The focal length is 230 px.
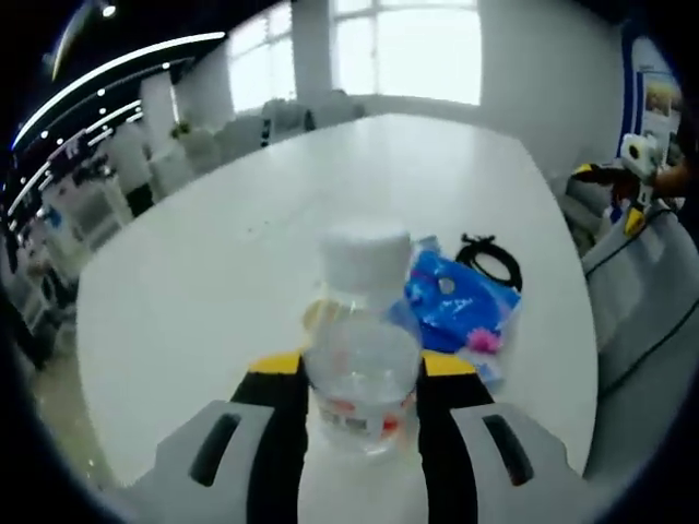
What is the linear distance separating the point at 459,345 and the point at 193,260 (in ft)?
1.403

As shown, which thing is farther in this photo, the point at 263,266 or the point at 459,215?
the point at 459,215

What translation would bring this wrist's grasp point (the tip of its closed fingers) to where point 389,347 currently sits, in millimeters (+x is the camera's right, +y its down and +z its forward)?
(14, -17, -43)

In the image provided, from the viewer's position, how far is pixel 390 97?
7.105 ft

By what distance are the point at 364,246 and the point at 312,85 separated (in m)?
3.359

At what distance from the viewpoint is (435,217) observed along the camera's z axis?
0.412m

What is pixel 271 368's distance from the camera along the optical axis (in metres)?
0.085

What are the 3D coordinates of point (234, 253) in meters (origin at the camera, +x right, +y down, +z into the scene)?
(-0.211, -0.004, 0.350)

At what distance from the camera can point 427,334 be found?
0.709 feet

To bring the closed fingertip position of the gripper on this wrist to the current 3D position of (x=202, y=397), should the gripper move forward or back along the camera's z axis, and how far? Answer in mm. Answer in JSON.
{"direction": "forward", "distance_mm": 44}

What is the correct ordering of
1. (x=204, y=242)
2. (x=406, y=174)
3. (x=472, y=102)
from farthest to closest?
(x=472, y=102), (x=406, y=174), (x=204, y=242)

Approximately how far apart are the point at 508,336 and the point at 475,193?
0.386 m

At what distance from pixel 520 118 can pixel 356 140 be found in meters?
1.923

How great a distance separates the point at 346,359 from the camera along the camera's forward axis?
0.080m

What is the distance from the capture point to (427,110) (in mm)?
2069

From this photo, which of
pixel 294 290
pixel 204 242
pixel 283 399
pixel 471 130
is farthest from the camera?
pixel 471 130

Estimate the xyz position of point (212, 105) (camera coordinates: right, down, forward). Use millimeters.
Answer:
(-3091, -3165, 3359)

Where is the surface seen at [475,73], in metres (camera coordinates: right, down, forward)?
(1.143, -1.801, 1.539)

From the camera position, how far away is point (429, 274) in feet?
0.804

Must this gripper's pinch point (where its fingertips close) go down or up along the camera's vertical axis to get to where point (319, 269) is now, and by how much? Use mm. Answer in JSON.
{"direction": "up", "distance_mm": 33}

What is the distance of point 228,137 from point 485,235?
1585 mm

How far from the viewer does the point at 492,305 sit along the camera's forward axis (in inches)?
8.41

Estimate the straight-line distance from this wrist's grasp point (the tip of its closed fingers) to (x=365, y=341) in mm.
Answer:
48

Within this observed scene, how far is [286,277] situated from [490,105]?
8.137ft

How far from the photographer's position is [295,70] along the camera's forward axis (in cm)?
237.8

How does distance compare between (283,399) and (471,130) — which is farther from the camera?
(471,130)

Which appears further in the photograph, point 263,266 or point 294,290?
point 263,266
